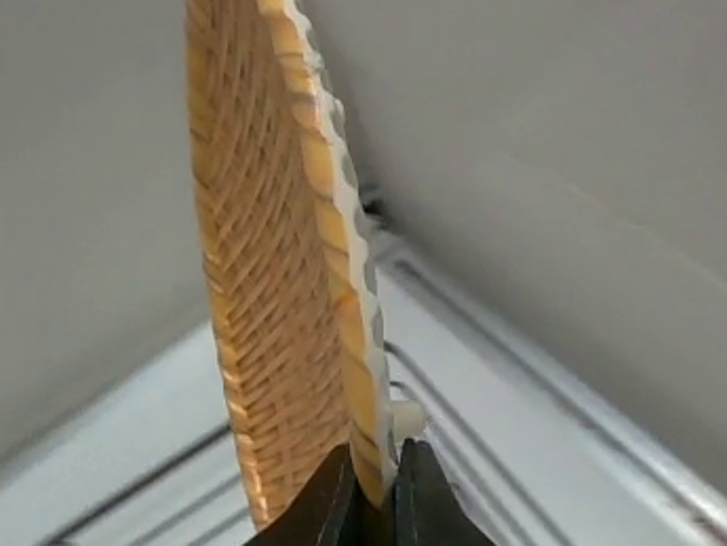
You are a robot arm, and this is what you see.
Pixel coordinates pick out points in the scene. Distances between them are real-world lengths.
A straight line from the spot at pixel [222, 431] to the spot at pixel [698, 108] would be 38 centimetres long.
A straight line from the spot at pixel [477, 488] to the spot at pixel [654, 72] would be 28 centimetres long.
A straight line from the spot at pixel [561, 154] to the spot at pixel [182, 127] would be 29 centimetres long.
